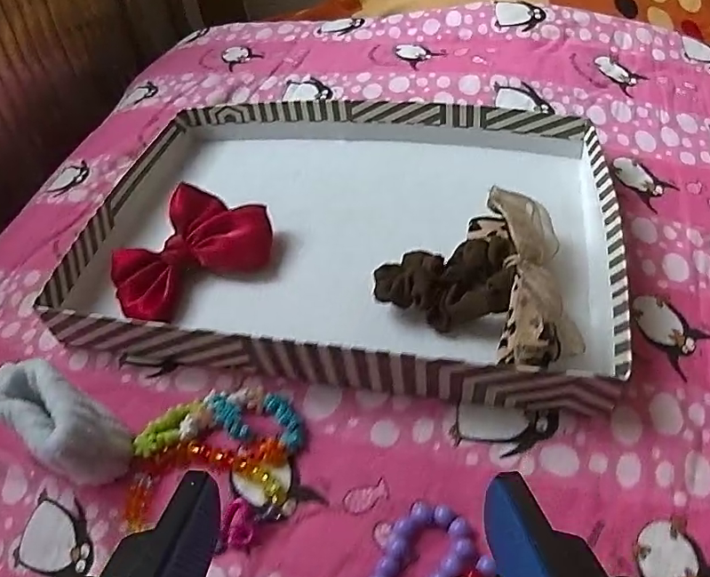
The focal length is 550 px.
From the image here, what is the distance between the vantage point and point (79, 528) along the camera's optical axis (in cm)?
22.9

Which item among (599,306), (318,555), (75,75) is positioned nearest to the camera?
(318,555)

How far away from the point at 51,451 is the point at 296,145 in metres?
0.299

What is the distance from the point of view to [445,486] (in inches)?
9.02

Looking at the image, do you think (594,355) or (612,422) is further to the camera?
(594,355)

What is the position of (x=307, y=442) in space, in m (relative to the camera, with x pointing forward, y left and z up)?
(0.253, 0.022, -0.073)

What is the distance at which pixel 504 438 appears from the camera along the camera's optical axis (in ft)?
0.794

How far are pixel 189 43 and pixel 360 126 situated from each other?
1.041ft

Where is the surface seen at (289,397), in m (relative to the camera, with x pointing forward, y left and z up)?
(0.270, 0.033, -0.055)

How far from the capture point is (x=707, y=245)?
315 millimetres

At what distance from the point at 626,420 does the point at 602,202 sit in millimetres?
142

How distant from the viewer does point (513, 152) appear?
1.285 feet

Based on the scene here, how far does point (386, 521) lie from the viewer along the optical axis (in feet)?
0.727

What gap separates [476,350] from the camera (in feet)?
0.908

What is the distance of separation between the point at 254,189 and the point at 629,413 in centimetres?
29.0

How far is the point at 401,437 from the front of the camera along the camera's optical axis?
24.9 cm

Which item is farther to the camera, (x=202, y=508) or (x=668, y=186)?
(x=668, y=186)

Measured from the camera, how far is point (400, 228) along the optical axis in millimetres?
346

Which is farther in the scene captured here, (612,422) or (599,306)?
(599,306)

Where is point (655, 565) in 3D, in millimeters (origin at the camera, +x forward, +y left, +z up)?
(188, -131, -115)

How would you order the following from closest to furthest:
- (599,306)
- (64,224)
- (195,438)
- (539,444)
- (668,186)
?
(539,444) < (195,438) < (599,306) < (668,186) < (64,224)

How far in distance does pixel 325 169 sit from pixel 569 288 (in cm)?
19.6

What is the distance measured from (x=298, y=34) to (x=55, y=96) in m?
0.314
